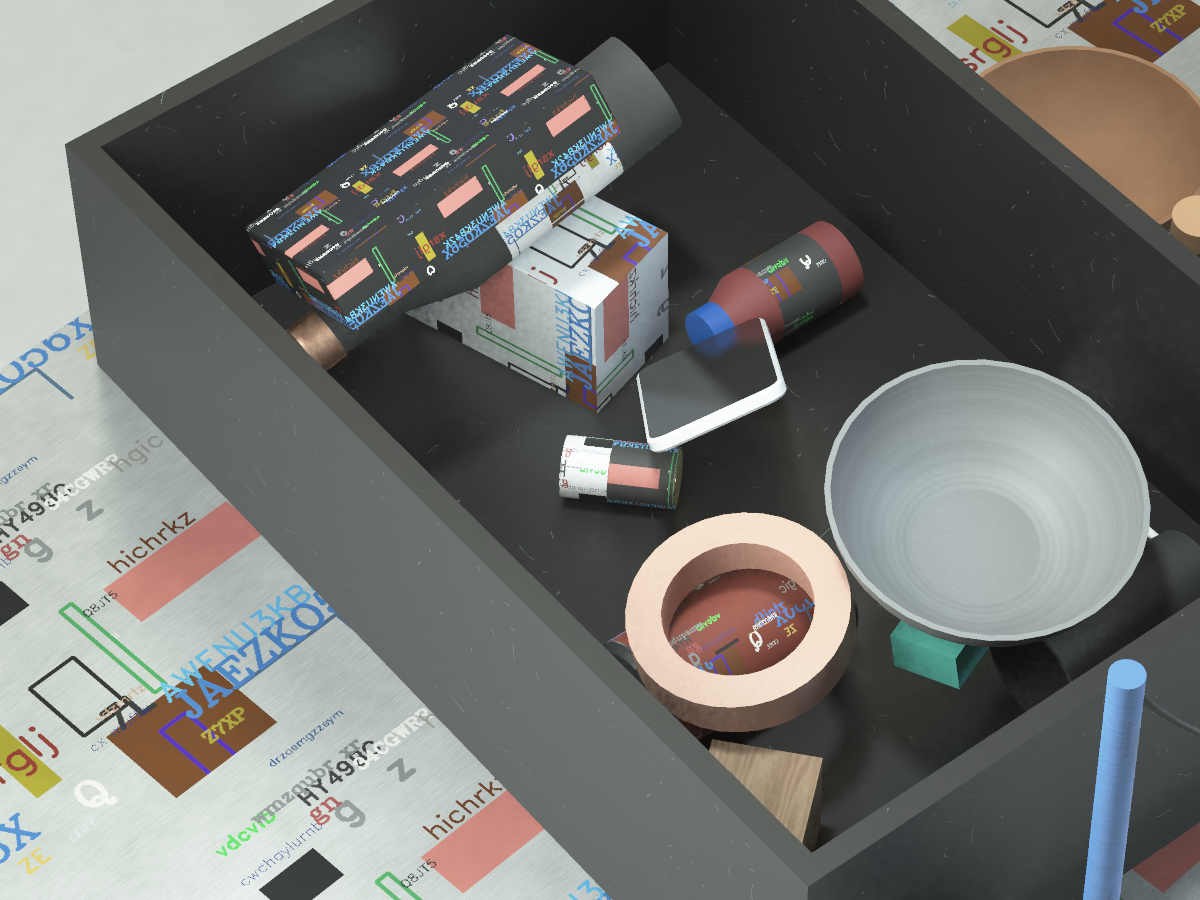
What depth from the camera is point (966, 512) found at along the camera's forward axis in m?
2.262

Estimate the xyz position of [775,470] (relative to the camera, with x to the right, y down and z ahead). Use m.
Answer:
(0.093, 0.011, 2.405)

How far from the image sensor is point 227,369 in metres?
2.305

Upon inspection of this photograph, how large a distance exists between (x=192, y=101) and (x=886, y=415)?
40.6 cm

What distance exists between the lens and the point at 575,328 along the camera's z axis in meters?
2.393

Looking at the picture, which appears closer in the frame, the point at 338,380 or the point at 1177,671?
the point at 1177,671

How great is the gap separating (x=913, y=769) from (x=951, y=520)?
0.418 ft

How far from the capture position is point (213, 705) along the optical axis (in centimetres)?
231.2

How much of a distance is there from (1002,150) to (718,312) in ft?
0.603

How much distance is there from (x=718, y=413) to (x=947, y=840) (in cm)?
29.2

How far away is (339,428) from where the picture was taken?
7.277 feet

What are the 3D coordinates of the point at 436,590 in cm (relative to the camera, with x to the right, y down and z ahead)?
(-8.0, 6.9, 221.8)

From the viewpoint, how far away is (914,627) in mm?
2192

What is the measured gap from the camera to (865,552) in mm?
2232

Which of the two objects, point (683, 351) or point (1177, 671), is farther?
point (683, 351)

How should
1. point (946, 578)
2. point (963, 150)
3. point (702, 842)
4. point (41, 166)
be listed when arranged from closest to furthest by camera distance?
point (702, 842), point (946, 578), point (963, 150), point (41, 166)

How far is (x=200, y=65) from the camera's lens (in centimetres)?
381.4

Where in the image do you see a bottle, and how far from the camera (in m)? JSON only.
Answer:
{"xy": [783, 286], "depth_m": 2.435}
